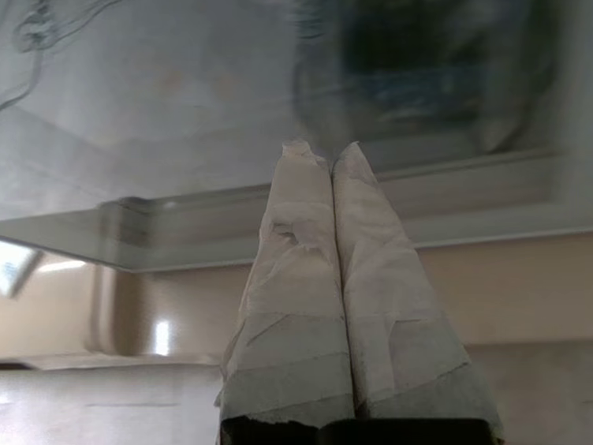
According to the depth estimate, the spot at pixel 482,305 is 332 millimetres from the camera.
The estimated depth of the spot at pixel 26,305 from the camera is 493 millimetres.
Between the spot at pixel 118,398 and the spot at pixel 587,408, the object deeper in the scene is the spot at pixel 118,398.
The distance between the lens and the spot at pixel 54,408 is 1619 millimetres.
